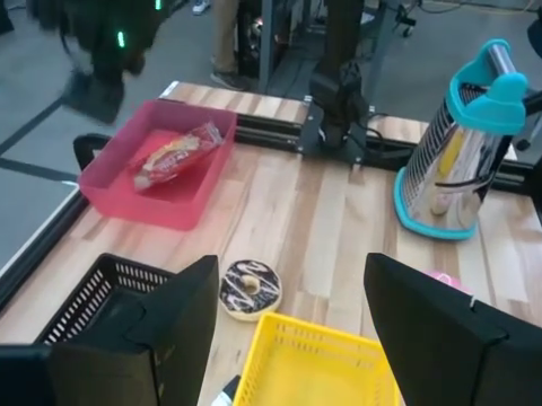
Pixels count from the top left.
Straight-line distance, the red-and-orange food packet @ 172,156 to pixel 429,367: 60.5 cm.
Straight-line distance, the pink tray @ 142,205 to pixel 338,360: 34.0 cm.
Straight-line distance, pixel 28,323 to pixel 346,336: 38.8 cm.
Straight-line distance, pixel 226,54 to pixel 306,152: 193.3 cm.
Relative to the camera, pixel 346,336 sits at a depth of 39.4 cm.
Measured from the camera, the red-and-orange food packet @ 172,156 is 63.2 cm away.
